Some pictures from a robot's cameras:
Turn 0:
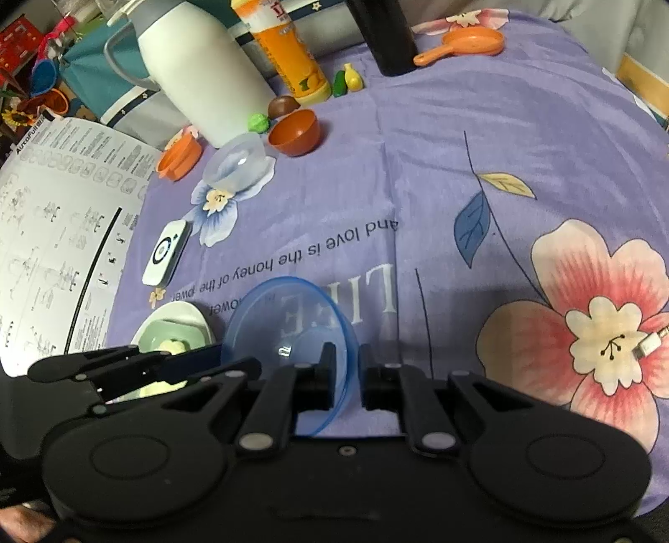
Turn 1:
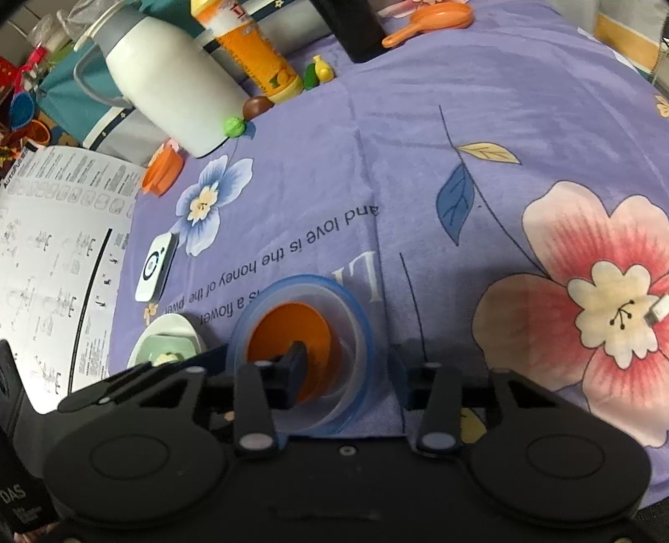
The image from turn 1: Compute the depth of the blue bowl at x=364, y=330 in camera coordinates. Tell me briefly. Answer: Close to 15.3 cm.
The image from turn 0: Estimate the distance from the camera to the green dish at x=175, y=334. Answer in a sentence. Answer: It's about 29.5 cm away.
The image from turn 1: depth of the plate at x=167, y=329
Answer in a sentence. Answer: It's roughly 29.3 cm from the lens.
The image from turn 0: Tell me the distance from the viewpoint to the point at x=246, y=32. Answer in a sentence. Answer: The point at x=246, y=32 sits about 40.5 cm away.
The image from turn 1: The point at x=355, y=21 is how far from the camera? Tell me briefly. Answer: Somewhere near 29.6 cm.
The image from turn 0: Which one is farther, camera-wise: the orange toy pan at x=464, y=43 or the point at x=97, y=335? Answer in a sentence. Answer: The farther one is the point at x=97, y=335.
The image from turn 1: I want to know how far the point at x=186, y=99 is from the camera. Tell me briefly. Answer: About 36.3 cm from the camera.
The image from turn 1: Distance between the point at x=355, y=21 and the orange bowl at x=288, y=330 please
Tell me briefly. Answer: Looks like 37.9 cm.
